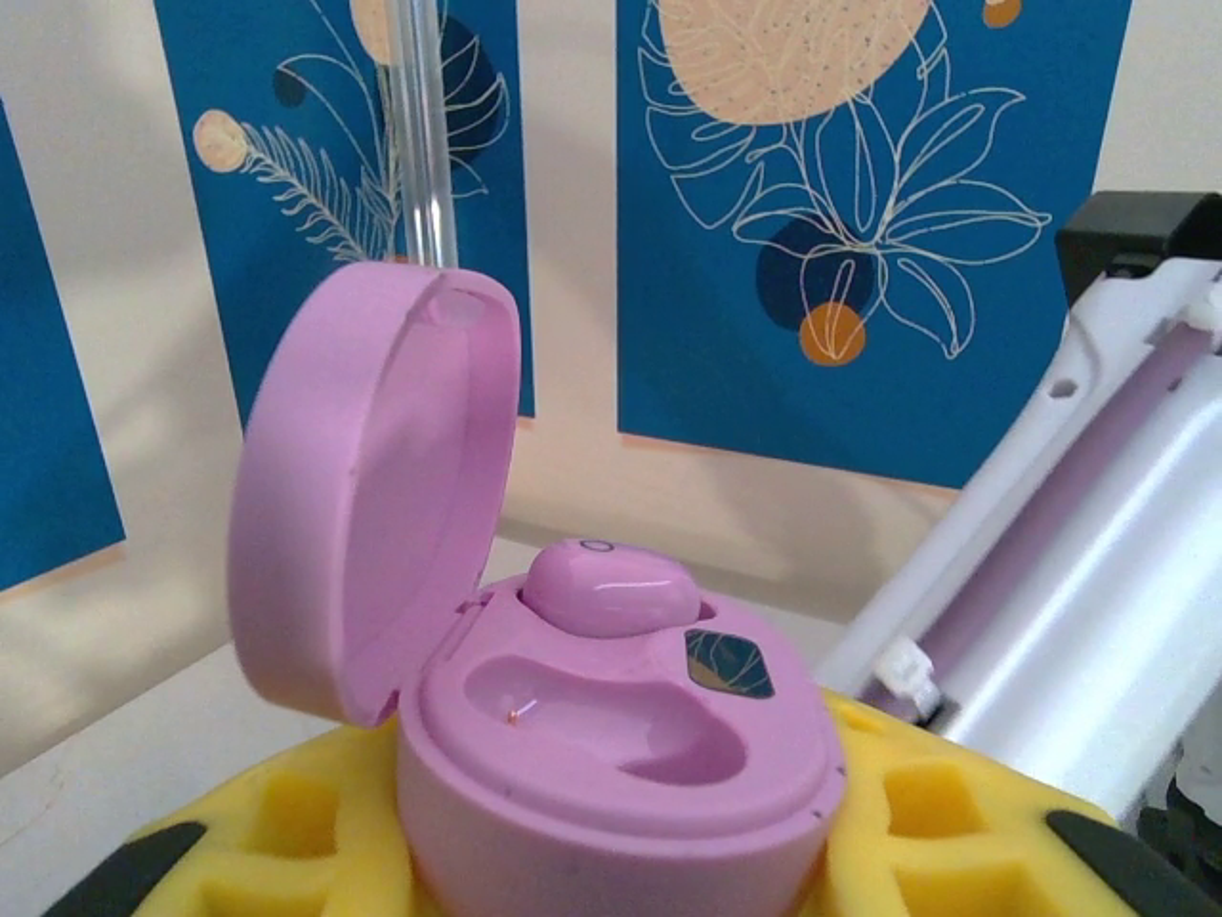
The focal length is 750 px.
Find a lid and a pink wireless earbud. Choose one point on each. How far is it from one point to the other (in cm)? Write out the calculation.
Lid: at (350, 367), depth ≈ 5.4 cm
Pink wireless earbud: at (587, 587), depth ≈ 8.1 cm
Gap in the image plane ≈ 2.6 cm
Depth gap = 8.1 - 5.4 = 2.7 cm
Straight-line distance = √(gap in the image plane² + depth gap²) = √(2.6² + 2.7²) = 3.7 cm
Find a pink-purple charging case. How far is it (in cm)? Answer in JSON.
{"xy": [676, 810], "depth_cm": 5.3}
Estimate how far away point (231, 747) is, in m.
0.57
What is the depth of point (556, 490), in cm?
92.3
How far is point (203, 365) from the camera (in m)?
0.66
